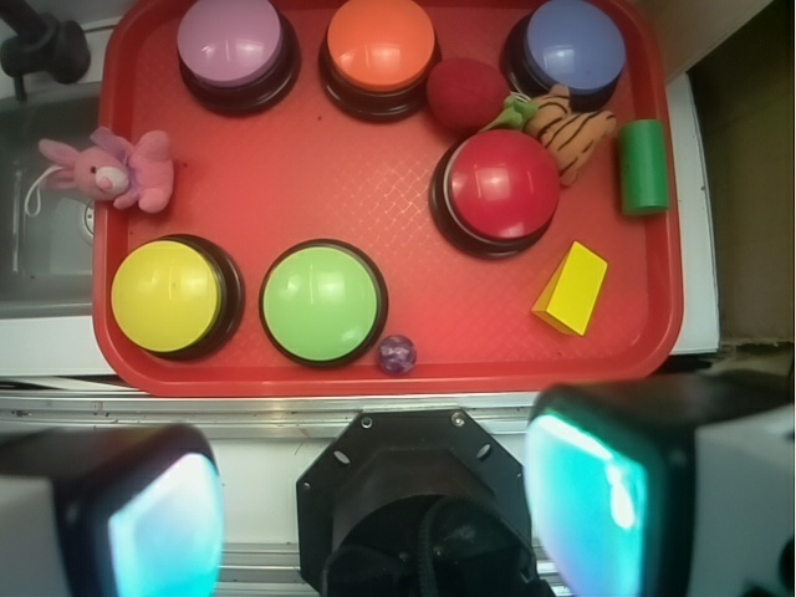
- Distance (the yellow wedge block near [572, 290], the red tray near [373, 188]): 15.4 centimeters
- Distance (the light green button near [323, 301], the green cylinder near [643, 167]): 23.6 centimeters
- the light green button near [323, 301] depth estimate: 25.7 centimeters
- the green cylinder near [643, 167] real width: 3.0 centimeters
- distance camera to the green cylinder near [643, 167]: 27.0 centimeters
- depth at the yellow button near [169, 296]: 25.8 centimeters
